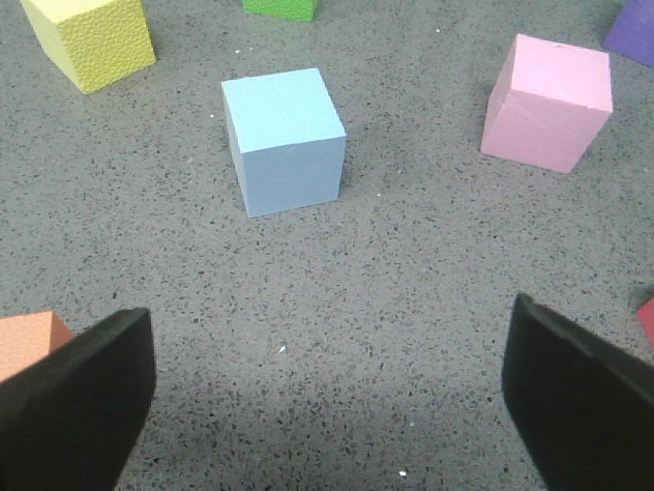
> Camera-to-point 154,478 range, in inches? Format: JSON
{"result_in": 9.5}
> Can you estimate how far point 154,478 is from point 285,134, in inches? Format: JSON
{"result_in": 7.1}
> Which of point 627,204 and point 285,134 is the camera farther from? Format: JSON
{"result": "point 627,204"}
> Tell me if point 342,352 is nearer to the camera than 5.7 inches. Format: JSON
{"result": false}
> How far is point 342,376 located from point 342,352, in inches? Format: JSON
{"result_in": 0.5}
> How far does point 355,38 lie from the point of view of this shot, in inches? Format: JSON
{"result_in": 16.7}
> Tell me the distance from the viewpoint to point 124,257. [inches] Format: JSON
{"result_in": 11.8}
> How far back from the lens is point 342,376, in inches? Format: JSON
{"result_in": 10.7}
